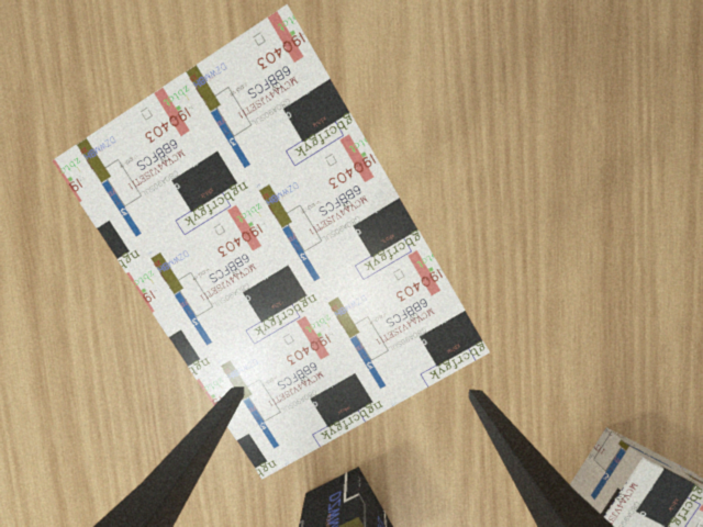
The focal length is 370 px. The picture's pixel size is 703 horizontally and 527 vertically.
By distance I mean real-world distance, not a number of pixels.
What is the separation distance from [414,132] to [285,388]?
22.0cm

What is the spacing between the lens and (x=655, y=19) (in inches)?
10.19

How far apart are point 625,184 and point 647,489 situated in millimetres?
213

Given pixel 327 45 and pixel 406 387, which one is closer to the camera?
pixel 327 45

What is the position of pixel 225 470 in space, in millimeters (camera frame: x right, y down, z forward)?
(-103, 169, 302)

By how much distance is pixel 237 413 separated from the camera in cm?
29.6

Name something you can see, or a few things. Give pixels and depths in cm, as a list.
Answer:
- box (638, 485): 25.4 cm

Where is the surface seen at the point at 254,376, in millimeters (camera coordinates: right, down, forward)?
(-77, 89, 293)

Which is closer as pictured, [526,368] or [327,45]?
[327,45]

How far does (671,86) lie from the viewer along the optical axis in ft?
0.863

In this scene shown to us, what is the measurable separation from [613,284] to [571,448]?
133 millimetres

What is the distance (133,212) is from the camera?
0.923 ft

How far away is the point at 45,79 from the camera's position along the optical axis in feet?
0.896

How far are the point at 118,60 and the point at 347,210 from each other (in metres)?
0.200

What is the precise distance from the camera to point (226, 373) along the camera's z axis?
293 millimetres

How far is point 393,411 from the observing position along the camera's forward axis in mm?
293

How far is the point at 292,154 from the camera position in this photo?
274 mm
